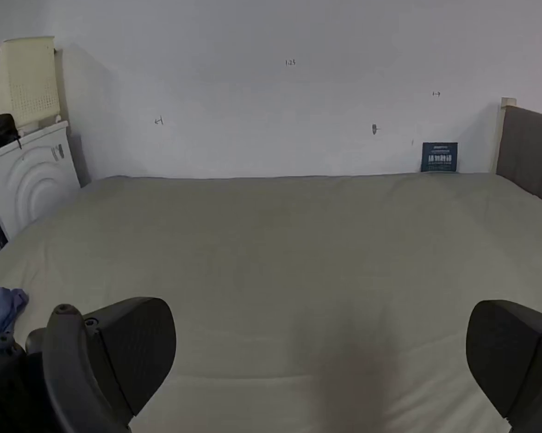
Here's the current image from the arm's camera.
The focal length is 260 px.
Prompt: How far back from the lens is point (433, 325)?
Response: 38.0 cm

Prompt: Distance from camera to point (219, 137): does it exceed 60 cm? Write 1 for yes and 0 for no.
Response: 1

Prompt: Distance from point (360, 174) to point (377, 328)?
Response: 79.9 cm

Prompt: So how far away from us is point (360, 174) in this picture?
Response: 108.0 cm

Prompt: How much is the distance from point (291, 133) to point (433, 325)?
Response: 88.3 cm

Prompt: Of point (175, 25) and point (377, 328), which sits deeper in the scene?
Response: point (175, 25)

